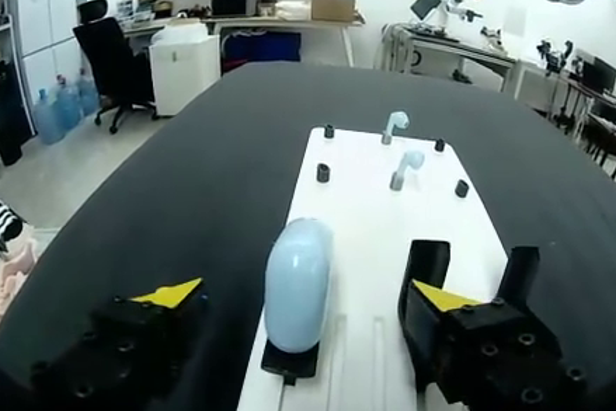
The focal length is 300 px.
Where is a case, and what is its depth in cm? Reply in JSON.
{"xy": [298, 282], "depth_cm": 9.6}
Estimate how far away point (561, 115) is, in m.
2.057
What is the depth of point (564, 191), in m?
0.263
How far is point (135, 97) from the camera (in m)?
2.119
